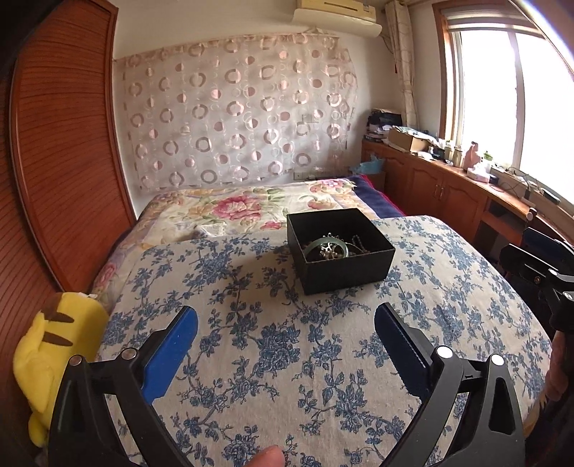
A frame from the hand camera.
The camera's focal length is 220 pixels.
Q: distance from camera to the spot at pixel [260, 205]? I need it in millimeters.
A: 1210 millimeters
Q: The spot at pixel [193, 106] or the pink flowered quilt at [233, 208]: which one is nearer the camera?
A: the pink flowered quilt at [233, 208]
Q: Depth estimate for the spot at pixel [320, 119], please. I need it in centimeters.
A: 187.6 centimeters
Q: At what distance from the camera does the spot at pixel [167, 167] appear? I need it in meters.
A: 1.827 meters
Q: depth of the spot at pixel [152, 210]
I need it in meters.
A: 1.125 meters
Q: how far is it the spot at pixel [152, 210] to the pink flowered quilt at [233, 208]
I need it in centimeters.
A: 50.5 centimeters
